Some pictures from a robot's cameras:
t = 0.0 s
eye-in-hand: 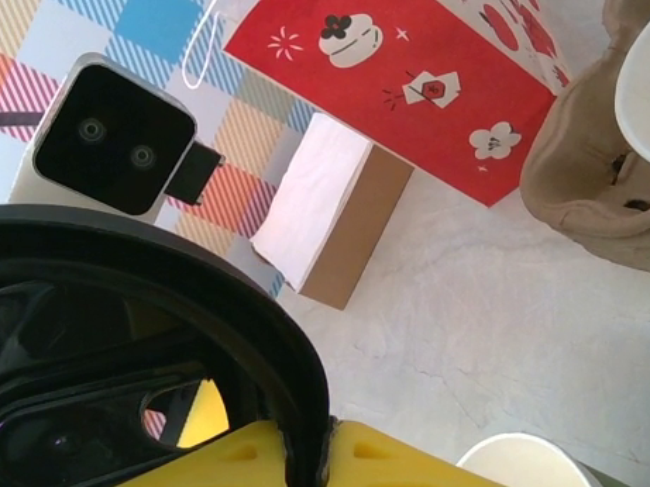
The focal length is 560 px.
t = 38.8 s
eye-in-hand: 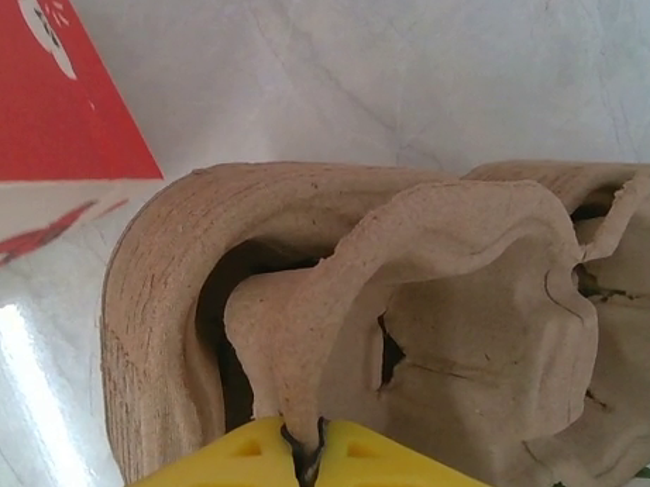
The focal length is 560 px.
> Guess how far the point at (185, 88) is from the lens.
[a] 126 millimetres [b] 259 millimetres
b
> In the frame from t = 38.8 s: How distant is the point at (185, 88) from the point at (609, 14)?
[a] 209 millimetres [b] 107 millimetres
a
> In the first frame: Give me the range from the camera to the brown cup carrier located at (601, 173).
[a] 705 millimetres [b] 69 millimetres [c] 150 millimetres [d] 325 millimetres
d
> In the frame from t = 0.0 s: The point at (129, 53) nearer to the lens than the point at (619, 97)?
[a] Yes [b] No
b
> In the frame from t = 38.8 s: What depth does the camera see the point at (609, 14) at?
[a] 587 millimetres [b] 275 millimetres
b
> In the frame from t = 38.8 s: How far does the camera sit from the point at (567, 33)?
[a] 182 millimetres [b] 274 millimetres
b
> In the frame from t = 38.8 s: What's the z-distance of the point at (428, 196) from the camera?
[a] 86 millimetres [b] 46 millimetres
a
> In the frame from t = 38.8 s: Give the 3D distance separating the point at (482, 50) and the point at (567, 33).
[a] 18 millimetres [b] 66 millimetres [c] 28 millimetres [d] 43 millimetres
d
